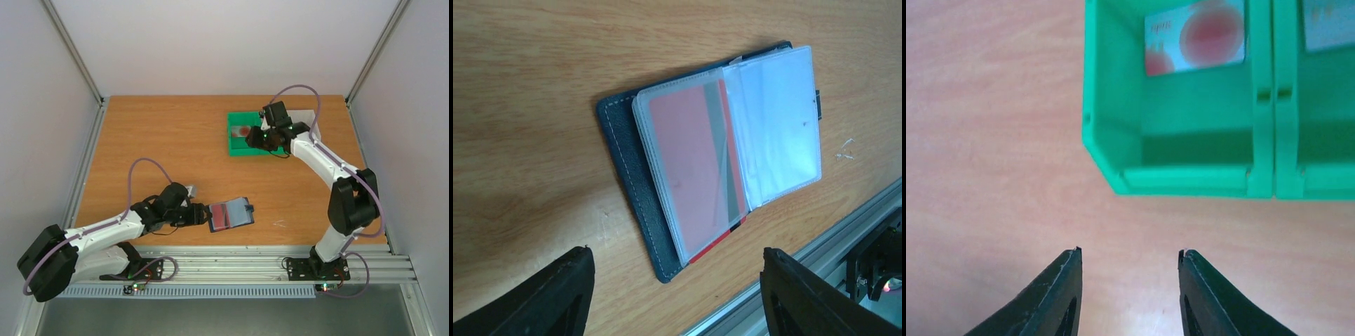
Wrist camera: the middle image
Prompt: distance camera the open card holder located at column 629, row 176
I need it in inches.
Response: 5 inches

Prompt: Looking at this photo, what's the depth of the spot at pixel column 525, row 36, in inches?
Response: 4 inches

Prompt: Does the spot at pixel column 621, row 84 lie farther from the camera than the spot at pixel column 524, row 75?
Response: yes

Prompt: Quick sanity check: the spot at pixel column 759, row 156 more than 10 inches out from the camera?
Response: no

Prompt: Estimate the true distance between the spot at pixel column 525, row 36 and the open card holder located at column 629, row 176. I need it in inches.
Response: 3 inches

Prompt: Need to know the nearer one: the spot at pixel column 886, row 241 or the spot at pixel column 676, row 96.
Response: the spot at pixel column 676, row 96

